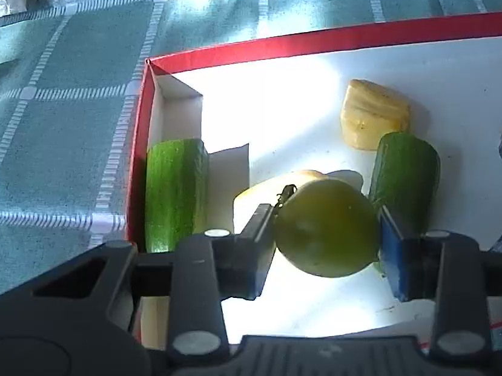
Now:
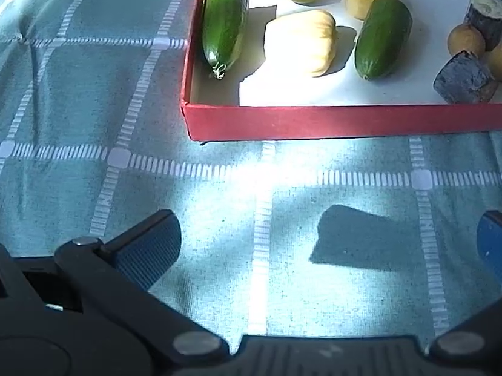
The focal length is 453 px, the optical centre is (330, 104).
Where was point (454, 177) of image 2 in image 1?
out of view
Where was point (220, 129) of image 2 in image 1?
out of view
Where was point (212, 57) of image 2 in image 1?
hidden
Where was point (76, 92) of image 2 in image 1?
hidden
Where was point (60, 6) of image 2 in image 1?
out of view
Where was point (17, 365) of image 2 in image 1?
on the gripper
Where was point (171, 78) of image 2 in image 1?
hidden
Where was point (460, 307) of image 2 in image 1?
out of view
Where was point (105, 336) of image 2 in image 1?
on the gripper
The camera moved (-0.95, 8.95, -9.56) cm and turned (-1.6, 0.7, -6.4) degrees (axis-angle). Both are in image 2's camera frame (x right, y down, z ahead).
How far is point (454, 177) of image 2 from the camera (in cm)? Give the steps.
Same point in image 1: out of view, so can't triangulate
Depth by eye ≈ 26.8 cm
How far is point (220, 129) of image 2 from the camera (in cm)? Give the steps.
Same point in image 1: out of view, so can't triangulate
Depth by eye ≈ 25.4 cm
